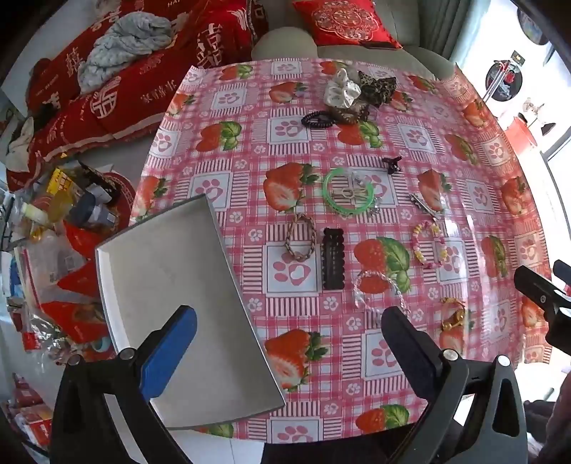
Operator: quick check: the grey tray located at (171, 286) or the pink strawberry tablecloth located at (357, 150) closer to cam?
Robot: the grey tray
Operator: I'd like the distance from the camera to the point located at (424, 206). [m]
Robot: It's roughly 0.305 metres from the lens.
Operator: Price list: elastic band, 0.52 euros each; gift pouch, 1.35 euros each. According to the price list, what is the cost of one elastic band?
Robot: One elastic band costs 0.52 euros.
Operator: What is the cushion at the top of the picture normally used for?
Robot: Resting or leaning against comfortably
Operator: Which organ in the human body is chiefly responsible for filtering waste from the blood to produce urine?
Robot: The kidney
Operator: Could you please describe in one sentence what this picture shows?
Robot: A robot gripper is positioned above a table with a patterned cloth, on which a shallow open tray and several bracelets and hair accessories are laid out.
